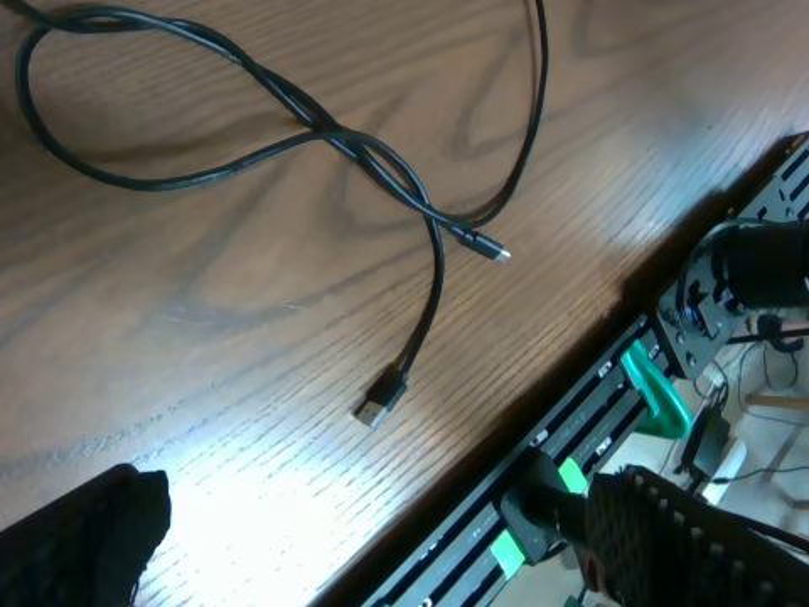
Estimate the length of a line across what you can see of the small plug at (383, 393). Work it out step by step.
Real size ~ 3.5 cm
Opposite edges: (362, 422), (401, 371)
Apparent size = sqrt((401 - 362)**2 + (422 - 371)**2) = 64 px
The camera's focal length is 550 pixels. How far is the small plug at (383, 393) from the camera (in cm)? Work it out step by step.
Depth = focal length * real size / apparent size = 550 * 3.5 / 64 = 30.1 cm
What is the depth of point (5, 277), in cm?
22.7
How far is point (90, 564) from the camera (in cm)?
7.9
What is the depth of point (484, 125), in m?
0.348
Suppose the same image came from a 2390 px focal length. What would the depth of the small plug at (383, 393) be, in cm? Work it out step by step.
Depth = focal length * real size / apparent size = 2390 * 3.5 / 64 = 130.7 cm
